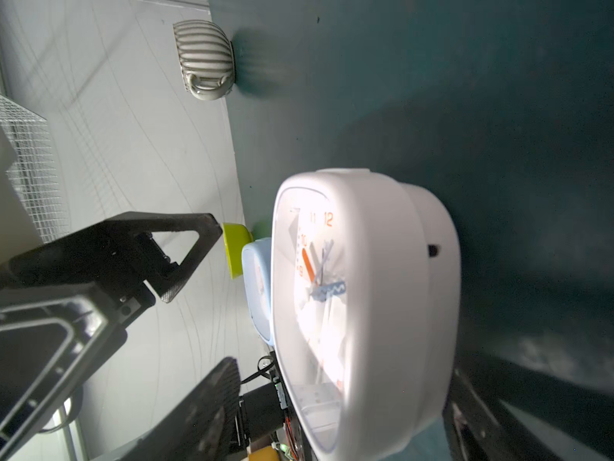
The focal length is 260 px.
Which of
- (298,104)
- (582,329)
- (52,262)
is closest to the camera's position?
(582,329)

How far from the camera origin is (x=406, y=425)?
75mm

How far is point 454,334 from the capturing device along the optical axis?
0.246 ft

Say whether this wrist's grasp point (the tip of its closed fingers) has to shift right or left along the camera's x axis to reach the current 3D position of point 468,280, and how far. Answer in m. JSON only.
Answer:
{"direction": "right", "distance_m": 0.042}

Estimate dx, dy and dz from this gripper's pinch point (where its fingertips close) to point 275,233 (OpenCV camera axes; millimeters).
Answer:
(-26, -48, 40)

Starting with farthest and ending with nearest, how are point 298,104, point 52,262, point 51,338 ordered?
point 298,104 > point 52,262 > point 51,338

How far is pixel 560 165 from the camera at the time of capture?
5.2 cm

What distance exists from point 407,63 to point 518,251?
69 millimetres

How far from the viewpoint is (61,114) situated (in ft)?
1.830

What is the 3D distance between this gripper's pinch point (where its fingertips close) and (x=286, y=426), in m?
0.356

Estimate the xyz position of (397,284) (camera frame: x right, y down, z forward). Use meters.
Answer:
(0.024, 0.013, 0.066)

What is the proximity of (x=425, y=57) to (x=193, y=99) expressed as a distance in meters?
0.656

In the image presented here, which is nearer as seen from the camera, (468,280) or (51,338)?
(468,280)

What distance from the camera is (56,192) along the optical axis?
56.0cm

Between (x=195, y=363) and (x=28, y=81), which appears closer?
(x=28, y=81)

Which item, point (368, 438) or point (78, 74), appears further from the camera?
point (78, 74)

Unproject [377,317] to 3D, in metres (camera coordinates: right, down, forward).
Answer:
(0.019, 0.021, 0.065)

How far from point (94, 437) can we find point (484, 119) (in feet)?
2.986

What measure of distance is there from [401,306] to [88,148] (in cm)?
71.0

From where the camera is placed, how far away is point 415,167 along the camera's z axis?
0.093 meters

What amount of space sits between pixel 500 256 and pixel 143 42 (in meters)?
0.763

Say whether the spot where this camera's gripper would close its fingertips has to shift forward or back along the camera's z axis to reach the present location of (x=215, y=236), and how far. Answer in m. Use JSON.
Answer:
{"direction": "forward", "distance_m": 0.095}

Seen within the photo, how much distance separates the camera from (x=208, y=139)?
632mm

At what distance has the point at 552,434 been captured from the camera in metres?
0.062

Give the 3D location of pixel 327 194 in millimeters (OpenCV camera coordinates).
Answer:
(7, -10, 77)

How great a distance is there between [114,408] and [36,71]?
68.5 centimetres

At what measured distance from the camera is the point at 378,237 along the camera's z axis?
67 millimetres
